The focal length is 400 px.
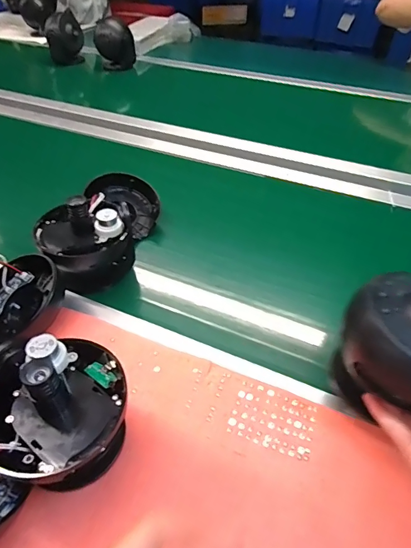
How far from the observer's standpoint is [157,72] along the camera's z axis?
4.249 ft

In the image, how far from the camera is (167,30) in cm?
137.8

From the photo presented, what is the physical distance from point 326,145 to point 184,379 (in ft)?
4.231

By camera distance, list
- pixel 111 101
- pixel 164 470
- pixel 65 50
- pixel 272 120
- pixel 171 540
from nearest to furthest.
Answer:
pixel 171 540, pixel 164 470, pixel 65 50, pixel 111 101, pixel 272 120

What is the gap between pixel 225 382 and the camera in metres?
0.413

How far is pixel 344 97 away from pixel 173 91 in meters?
0.582

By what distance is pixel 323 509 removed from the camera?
0.326m

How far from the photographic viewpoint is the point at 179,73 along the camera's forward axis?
131.0 cm

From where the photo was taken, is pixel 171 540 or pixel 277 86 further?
pixel 277 86

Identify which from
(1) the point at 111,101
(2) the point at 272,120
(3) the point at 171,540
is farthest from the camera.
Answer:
(2) the point at 272,120

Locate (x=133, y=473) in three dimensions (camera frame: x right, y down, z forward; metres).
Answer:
(-0.062, 0.172, 0.345)

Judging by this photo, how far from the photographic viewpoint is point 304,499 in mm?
333

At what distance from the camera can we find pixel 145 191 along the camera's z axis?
0.632 meters

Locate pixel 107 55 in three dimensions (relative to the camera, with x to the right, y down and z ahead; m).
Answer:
(-0.284, -0.630, 1.156)

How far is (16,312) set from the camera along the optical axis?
1.566ft

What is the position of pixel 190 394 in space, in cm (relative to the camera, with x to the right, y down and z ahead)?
(-1.5, 12.2, 40.4)

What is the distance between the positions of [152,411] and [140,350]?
0.078 m

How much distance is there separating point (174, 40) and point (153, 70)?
0.740ft

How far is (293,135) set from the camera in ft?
4.855

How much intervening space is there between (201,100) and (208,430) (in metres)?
1.271

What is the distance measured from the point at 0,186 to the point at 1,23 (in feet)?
2.313

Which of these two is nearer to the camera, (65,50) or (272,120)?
(65,50)

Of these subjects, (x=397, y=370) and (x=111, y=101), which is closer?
(x=397, y=370)
